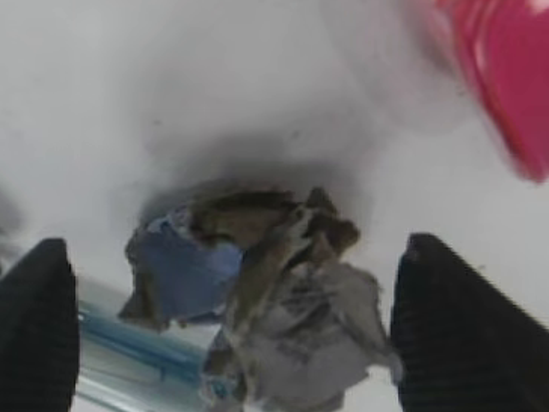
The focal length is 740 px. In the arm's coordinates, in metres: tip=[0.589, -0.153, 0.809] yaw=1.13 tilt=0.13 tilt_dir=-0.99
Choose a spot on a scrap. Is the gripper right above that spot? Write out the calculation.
Scrap: at (257, 299)
Spot straight below the gripper: (231, 257)
Error right in the image: about 0.005 m
Error up in the image: about 0.001 m
Image right, in the arm's axes = (cos(yaw), sin(yaw)) = (cos(1.13), sin(1.13)) = (0.427, 0.904)
Image up, in the arm's axes = (-sin(yaw), cos(yaw)) = (-0.904, 0.427)
Move = error right * image right + error up * image up = 0.005 * (0.427, 0.904) + 0.001 * (-0.904, 0.427) = (0.001, 0.005) m
New position = tip + move = (0.589, -0.153) + (0.001, 0.005) = (0.590, -0.148) m
Distance to move = sqrt(0.001^2 + 0.005^2) = 0.005 m
Lined up (within 0.02 m)? 0.005 < 0.02, so yes
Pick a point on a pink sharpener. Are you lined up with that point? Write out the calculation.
Pink sharpener: at (530, 49)
Spot straight below the gripper: (231, 257)
Error right in the image: about 0.035 m
Error up in the image: about 0.046 m
Image right, in the arm's axes = (cos(yaw), sin(yaw)) = (cos(1.13), sin(1.13)) = (0.427, 0.904)
Image up, in the arm's axes = (-sin(yaw), cos(yaw)) = (-0.904, 0.427)
Move = error right * image right + error up * image up = 0.035 * (0.427, 0.904) + 0.046 * (-0.904, 0.427) = (-0.027, 0.051) m
New position = tip + move = (0.589, -0.153) + (-0.027, 0.051) = (0.562, -0.102) m
Distance to move = sqrt((-0.027)^2 + 0.051^2) = 0.058 m
Lined up (within 0.02 m)? 0.058 >= 0.02, so no
